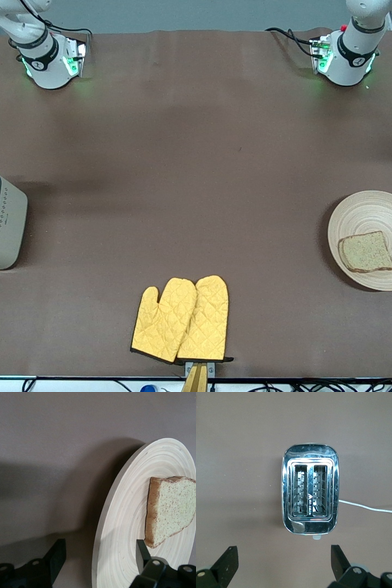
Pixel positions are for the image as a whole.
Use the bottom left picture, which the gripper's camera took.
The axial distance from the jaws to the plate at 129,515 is 6.2 centimetres.
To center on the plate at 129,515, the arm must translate right.
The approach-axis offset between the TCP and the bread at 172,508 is 11.8 centimetres.
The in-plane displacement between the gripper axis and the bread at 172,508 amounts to 12.0 centimetres right and 2.3 centimetres up.
